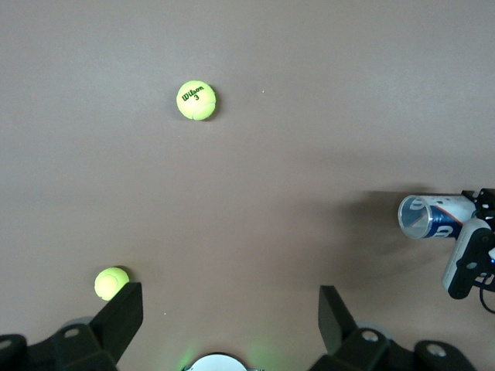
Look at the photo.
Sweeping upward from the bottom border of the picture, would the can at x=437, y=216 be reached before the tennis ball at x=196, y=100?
yes
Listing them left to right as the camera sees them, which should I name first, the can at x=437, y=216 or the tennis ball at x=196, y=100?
the tennis ball
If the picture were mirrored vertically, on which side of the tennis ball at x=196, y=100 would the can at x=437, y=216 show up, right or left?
right
